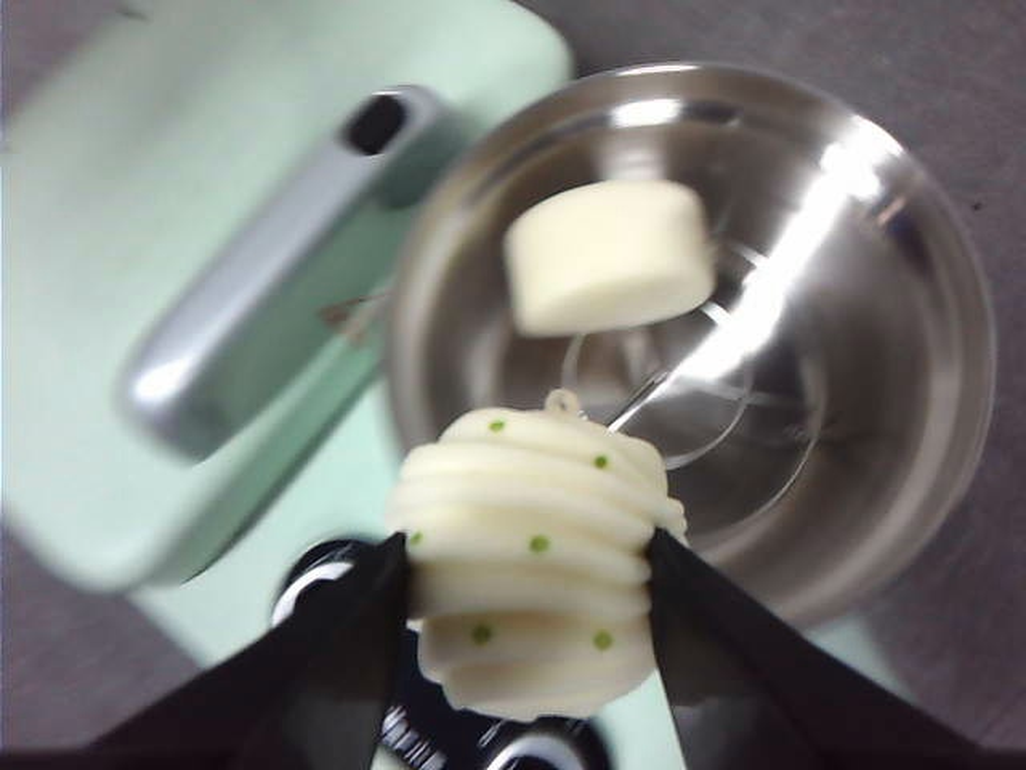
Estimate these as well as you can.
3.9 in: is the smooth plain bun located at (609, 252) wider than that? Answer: no
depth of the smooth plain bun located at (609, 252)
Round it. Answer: roughly 21 cm
